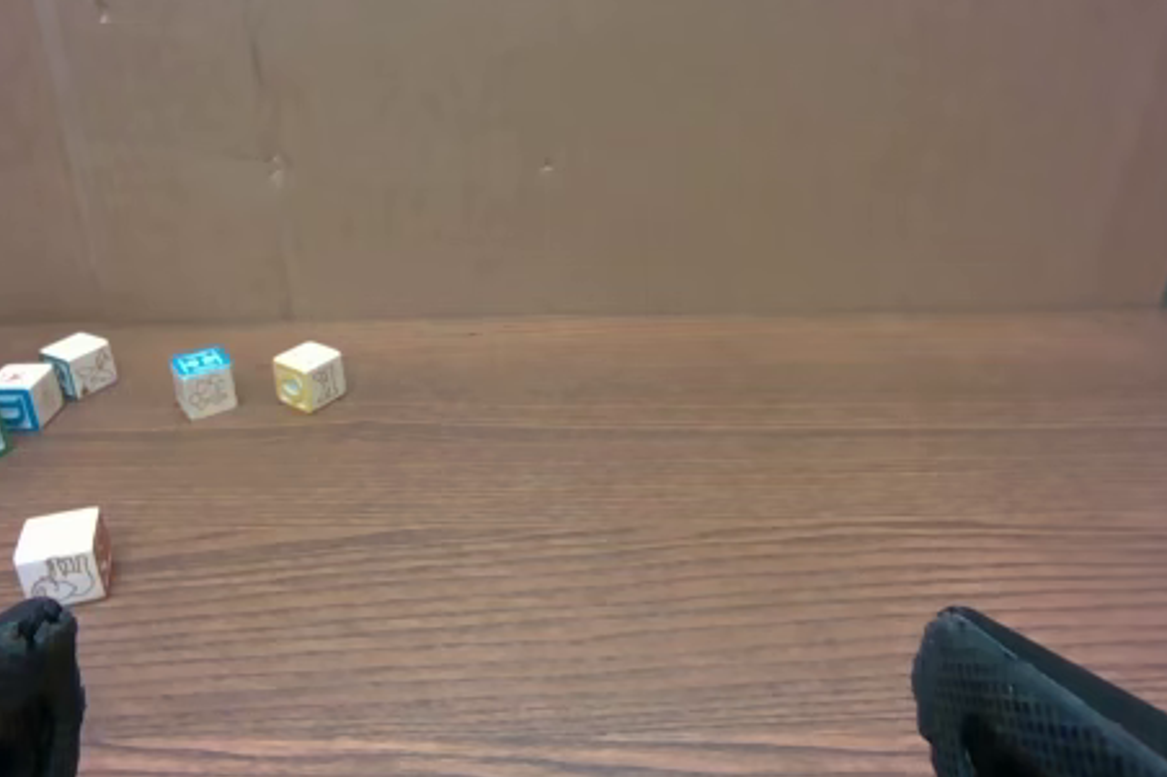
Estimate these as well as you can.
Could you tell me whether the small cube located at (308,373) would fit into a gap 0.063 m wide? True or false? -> true
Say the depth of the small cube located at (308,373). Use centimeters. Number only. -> 50.1
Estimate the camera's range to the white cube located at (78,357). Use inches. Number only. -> 20.6
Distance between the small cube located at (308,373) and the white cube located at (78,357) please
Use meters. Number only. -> 0.153
